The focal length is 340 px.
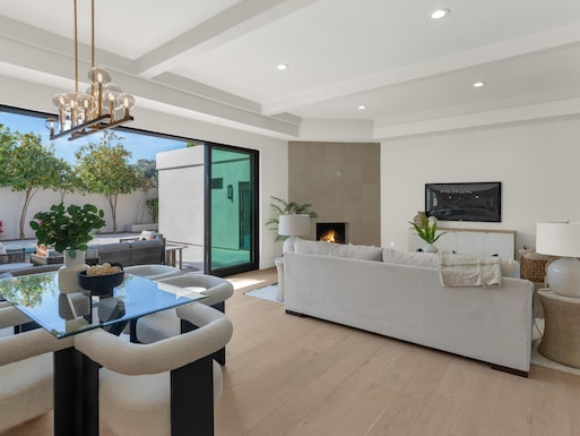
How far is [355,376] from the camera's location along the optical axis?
248cm

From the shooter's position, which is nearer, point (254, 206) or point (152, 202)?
point (254, 206)

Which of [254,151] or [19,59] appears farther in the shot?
[254,151]

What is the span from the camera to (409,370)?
2.58 meters

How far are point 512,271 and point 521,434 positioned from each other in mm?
1144

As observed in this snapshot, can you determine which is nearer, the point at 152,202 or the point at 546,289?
the point at 546,289

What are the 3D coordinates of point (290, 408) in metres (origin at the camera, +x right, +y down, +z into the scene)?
(0.00, 1.16, 2.09)

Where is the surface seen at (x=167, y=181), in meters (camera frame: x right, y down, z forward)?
(-2.96, -0.88, 8.10)

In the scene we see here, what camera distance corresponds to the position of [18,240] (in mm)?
8626

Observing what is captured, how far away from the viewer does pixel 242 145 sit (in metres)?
5.93

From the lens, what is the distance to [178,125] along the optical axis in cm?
485

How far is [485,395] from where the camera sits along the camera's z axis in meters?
2.27

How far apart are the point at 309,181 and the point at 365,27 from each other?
3889 millimetres

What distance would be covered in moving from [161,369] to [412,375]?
1.94m

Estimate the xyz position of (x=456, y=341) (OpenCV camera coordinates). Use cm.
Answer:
(131, 97, 277)

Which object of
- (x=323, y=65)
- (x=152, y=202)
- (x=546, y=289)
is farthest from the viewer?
(x=152, y=202)

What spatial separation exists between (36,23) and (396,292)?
12.9ft

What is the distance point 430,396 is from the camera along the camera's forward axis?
7.38ft

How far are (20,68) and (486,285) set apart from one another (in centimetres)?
436

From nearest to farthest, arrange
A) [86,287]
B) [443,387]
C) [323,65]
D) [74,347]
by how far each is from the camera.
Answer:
[74,347] < [86,287] < [443,387] < [323,65]

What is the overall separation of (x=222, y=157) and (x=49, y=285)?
397cm

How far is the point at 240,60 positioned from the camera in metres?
3.89

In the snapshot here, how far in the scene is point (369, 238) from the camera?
7230 millimetres
